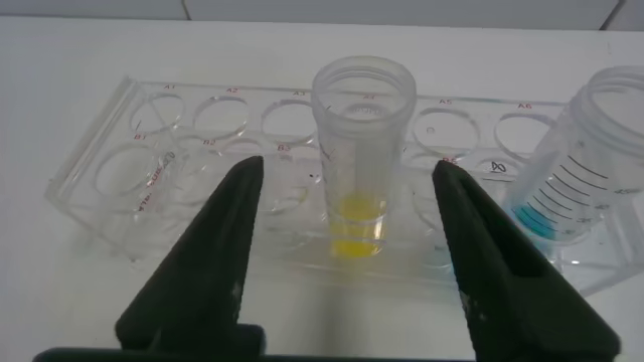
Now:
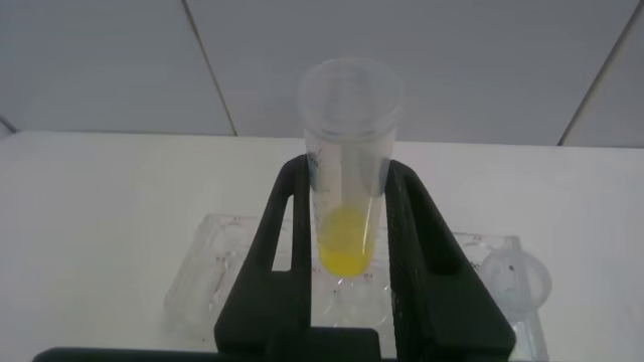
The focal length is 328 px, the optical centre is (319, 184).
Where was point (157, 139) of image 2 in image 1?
[87, 21]
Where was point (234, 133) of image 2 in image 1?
[187, 17]
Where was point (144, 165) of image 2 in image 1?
[67, 51]
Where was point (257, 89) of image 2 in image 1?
out of view
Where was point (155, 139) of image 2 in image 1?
[84, 21]
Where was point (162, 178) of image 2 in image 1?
[91, 67]
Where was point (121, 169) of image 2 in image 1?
[35, 56]
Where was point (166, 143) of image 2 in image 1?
[99, 26]
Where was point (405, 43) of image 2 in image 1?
out of view
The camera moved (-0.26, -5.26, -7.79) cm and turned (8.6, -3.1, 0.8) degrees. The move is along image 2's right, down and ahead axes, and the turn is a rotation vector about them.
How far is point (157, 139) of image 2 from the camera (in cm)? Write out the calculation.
Same point in image 1: (87, 21)
Lens distortion: small
Without the rotation = (87, 21) rotated by (-8.6, 3.1, -0.8) degrees = (123, 86)
Parallax in y = 86 - 139 = -53 px
Pixels from centre = 86 - 184 = -98 px
Depth = (focal length * move down - pixels from centre * move ahead) / parallax = (328 * (-5.26) - (-98) * (-7.79)) / (-53) = (-1725.28 - 763.42) / (-53) = -2488.7 / (-53) = 47.0 cm
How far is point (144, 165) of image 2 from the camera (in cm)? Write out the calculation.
Same point in image 1: (67, 51)
Lens distortion: small
Without the rotation = (67, 51) rotated by (-8.6, 3.1, -0.8) degrees = (103, 112)
Parallax in y = 112 - 165 = -53 px
Pixels from centre = 112 - 184 = -72 px
Depth = (focal length * move down - pixels from centre * move ahead) / parallax = (328 * (-5.26) - (-72) * (-7.79)) / (-53) = (-1725.28 - 560.88) / (-53) = -2286.16 / (-53) = 43.1 cm
